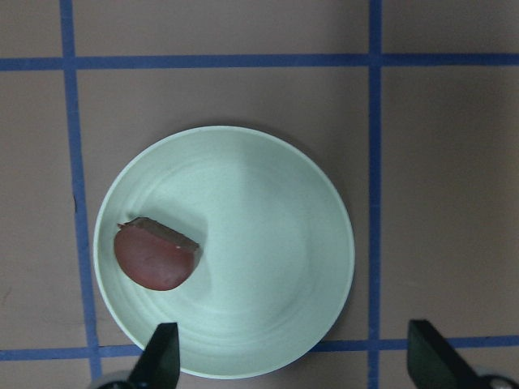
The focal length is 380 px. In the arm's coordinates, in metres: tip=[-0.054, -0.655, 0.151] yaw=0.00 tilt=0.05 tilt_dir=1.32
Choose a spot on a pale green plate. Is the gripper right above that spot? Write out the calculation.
Pale green plate: pixel (265, 292)
Where the gripper would land: (276, 253)
Gap right in the image ≈ -0.009 m
Gap up in the image ≈ -0.034 m
Image right, in the arm's axes = (cos(yaw), sin(yaw)) = (cos(0.00), sin(0.00)) = (1.000, 0.000)
Image up, in the arm's axes = (-sin(yaw), cos(yaw)) = (0.000, 1.000)
Move = gap right * image right + gap up * image up = -0.009 * (1.000, 0.000) + (-0.034) * (0.000, 1.000) = (-0.009, -0.034) m
New position = tip + move = (-0.054, -0.655) + (-0.009, -0.034) = (-0.063, -0.689) m
Length of the move = sqrt((-0.009)^2 + (-0.034)^2) = 0.035 m
Lined up (within 0.02 m)? 0.035 >= 0.02, so no
